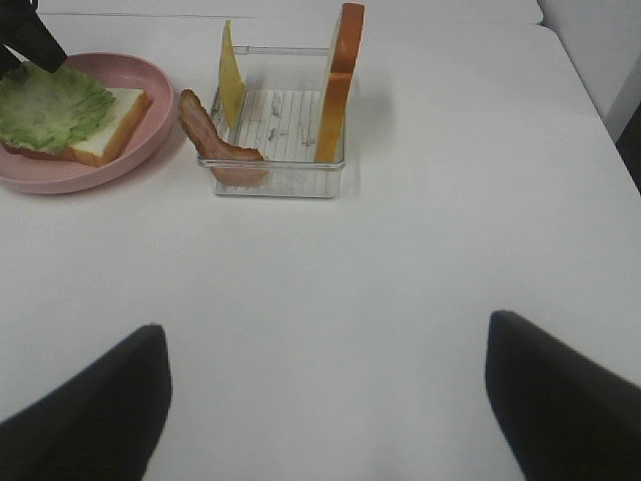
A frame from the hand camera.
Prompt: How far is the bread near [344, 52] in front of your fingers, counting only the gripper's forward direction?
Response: 0.344 meters

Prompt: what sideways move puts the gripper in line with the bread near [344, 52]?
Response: right 0.027 meters

